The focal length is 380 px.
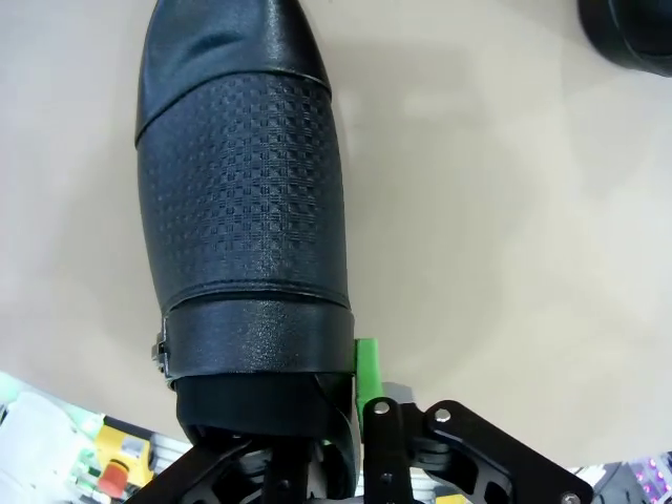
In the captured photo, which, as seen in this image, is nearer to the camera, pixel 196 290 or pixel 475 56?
pixel 196 290

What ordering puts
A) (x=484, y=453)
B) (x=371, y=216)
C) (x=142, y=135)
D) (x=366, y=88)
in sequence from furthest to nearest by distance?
1. (x=371, y=216)
2. (x=366, y=88)
3. (x=142, y=135)
4. (x=484, y=453)

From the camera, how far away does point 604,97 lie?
0.503 ft

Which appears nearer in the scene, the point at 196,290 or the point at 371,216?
the point at 196,290

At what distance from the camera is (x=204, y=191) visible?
0.12 m

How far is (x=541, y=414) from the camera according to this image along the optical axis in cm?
24.4

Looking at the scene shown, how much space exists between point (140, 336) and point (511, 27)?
0.874 ft

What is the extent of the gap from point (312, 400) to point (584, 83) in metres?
0.19

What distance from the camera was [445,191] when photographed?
0.18 m

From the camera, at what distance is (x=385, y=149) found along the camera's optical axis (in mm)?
169

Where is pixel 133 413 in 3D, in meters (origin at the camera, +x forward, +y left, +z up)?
(0.243, 0.152, -0.116)

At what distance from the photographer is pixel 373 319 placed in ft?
0.68

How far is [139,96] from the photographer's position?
0.14m

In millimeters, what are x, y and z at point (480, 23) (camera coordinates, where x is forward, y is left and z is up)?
(143, -66, 108)

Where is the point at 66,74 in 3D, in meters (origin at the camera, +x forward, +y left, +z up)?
(0.148, 0.142, 0.097)

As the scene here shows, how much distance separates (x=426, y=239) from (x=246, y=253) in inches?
4.17

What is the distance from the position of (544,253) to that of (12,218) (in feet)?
1.06

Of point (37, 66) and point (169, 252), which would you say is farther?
point (37, 66)

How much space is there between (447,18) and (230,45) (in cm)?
9.6

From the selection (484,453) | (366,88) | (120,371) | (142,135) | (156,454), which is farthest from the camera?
(156,454)

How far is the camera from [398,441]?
92 mm

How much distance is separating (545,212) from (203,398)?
0.593 feet

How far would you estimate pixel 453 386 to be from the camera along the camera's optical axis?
22.8 centimetres
